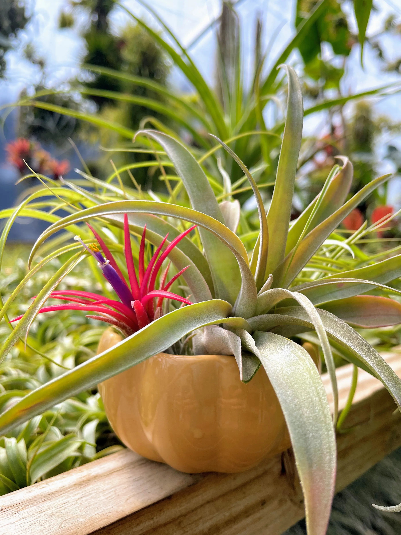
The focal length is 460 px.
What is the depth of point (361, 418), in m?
0.323
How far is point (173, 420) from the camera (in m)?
0.226
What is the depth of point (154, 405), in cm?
23.0
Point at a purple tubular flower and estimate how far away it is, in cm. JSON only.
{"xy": [109, 274], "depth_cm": 23.2}
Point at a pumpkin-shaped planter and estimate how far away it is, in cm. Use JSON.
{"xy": [194, 412], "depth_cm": 22.4}
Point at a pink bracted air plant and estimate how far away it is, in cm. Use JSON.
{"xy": [130, 299], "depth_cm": 24.5}
